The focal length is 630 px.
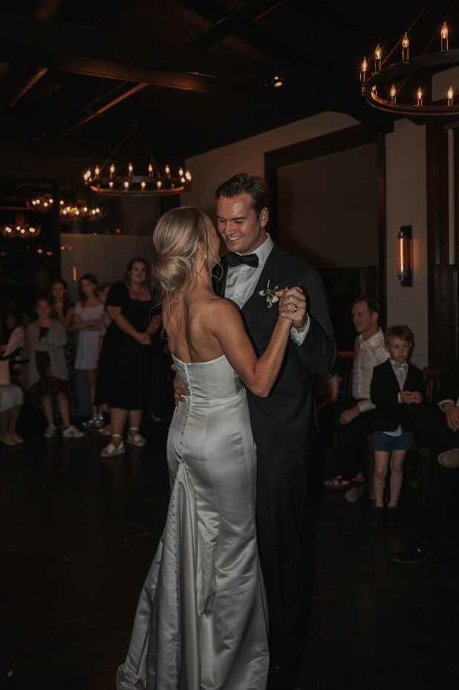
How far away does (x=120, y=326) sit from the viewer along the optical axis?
18.2 feet

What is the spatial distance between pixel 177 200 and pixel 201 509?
26.5ft

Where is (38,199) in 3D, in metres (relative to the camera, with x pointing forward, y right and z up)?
(9.06, -2.73, 2.08)

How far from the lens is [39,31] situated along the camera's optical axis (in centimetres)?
416

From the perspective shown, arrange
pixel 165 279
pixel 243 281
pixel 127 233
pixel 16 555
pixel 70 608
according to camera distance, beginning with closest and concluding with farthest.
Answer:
1. pixel 165 279
2. pixel 243 281
3. pixel 70 608
4. pixel 16 555
5. pixel 127 233

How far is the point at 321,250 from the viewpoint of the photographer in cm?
735

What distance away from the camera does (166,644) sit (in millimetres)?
2021

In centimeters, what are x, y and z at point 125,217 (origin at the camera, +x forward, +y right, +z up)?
(946, -156, 189)

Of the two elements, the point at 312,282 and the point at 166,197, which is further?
the point at 166,197

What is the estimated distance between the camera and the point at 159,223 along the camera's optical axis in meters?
1.95

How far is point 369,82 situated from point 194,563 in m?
2.40

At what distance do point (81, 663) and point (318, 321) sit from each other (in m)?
1.60

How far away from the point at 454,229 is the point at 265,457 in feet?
12.8

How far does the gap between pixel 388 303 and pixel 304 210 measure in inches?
80.7

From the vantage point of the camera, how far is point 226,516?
205 cm

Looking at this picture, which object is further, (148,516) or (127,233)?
(127,233)

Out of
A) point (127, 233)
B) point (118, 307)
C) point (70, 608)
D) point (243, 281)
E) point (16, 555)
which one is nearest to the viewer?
point (243, 281)

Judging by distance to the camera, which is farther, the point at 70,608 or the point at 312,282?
the point at 70,608

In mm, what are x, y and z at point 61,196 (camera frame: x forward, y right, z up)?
(9207, -2438, 2146)

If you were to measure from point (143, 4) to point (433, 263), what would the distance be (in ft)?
11.7

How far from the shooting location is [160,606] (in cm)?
205

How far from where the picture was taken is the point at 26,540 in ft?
12.1

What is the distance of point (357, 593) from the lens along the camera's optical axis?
2.98 meters
